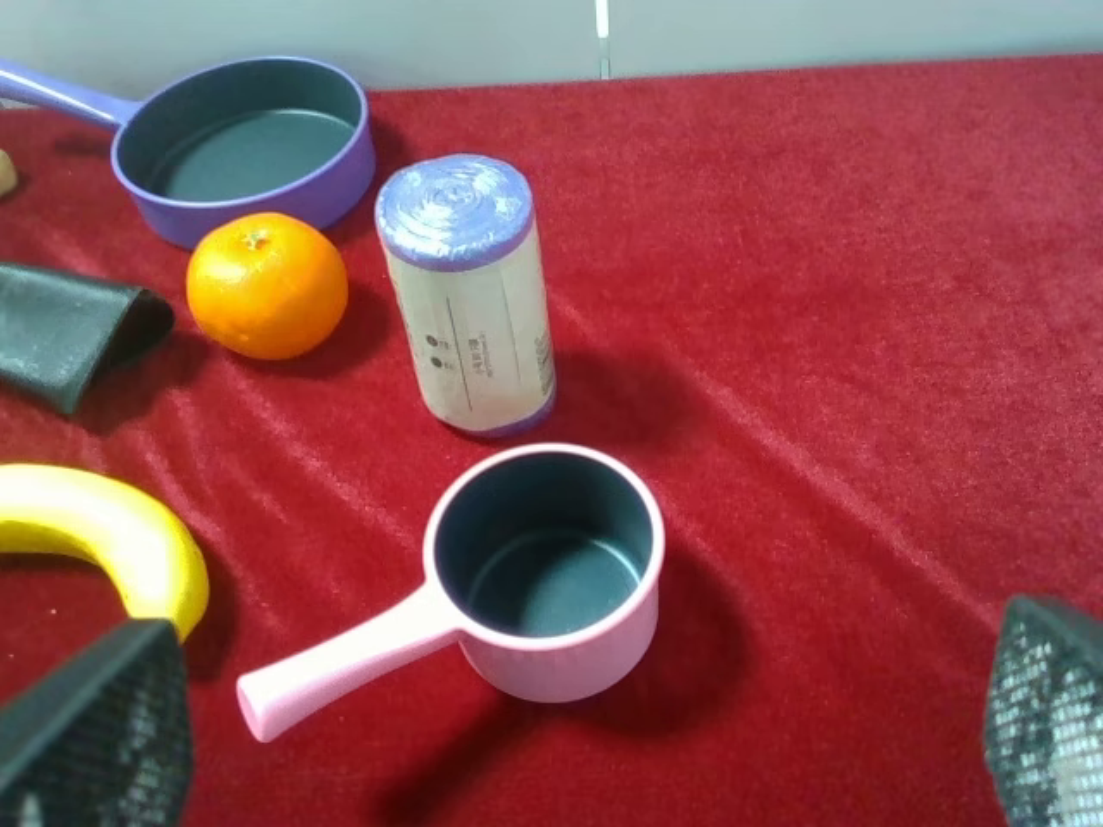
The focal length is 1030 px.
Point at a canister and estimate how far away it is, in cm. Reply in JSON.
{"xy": [467, 293], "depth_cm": 40.3}
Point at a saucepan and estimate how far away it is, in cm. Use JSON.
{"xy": [548, 571], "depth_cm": 42.3}
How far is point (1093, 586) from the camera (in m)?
0.401
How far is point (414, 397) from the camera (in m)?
0.494
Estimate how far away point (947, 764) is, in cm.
36.4
